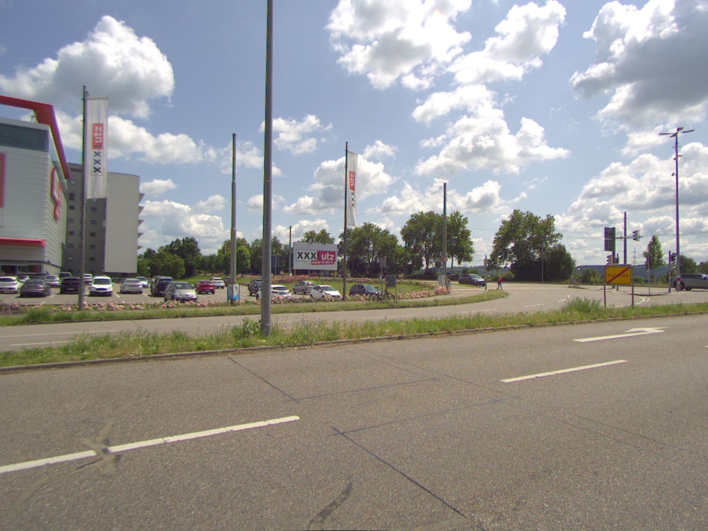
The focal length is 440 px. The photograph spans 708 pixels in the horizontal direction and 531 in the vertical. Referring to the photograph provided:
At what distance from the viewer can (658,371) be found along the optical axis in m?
6.43

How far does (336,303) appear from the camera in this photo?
79.0ft

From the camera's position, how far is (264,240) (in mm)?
8801

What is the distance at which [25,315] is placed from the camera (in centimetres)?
1675

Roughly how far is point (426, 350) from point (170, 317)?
12.5m

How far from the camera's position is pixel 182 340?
741 cm

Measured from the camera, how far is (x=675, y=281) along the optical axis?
134ft

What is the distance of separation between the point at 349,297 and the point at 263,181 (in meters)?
17.5

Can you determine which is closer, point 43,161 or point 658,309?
point 658,309

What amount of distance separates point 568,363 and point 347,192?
24987 mm

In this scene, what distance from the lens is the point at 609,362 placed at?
23.1ft

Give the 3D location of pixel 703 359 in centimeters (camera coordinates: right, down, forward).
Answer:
(580, 150, 737)

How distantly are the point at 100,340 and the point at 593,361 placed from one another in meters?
8.25

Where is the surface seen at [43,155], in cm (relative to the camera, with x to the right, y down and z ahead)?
(-5028, -1719, 6944)

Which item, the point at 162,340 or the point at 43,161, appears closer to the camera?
the point at 162,340

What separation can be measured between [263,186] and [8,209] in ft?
257

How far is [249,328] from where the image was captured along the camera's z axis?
28.1ft

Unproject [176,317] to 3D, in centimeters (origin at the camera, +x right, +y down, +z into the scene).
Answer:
(-698, 194, 1694)

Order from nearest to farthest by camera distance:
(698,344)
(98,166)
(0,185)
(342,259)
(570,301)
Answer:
1. (698,344)
2. (570,301)
3. (98,166)
4. (342,259)
5. (0,185)

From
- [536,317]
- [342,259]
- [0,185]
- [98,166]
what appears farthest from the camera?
[0,185]

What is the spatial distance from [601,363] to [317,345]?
467 centimetres

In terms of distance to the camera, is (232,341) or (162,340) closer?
(162,340)

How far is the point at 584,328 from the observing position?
35.1 ft
